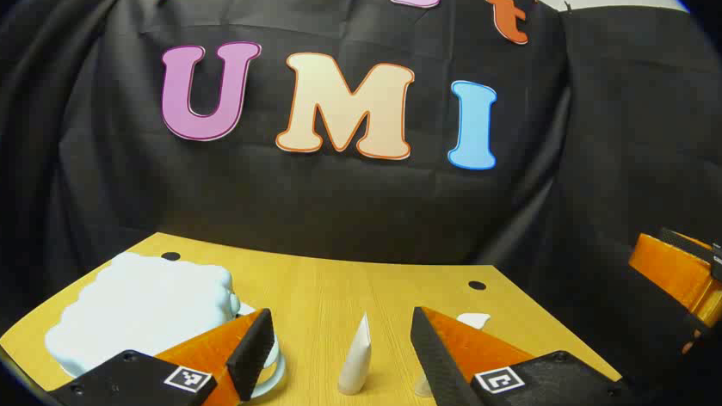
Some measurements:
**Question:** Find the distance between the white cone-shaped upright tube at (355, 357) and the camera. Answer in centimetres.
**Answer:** 25.3 centimetres

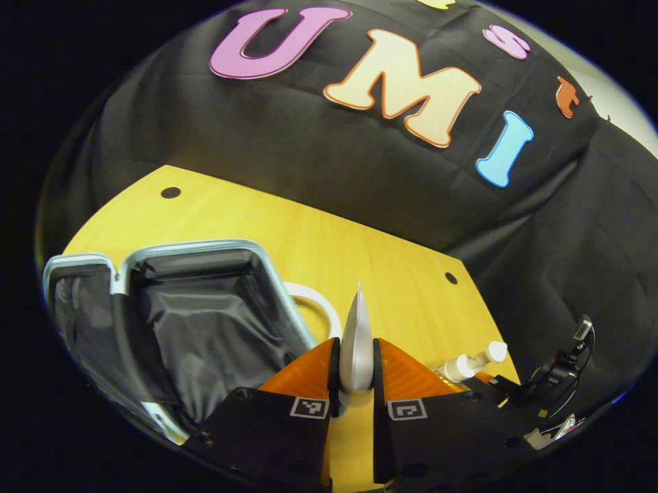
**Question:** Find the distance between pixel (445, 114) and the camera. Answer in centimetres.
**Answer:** 38.9 centimetres

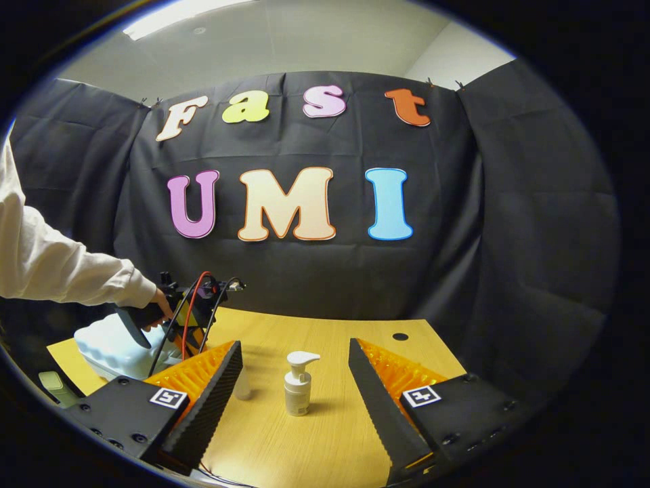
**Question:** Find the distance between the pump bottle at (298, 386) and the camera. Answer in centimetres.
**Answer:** 27.8 centimetres

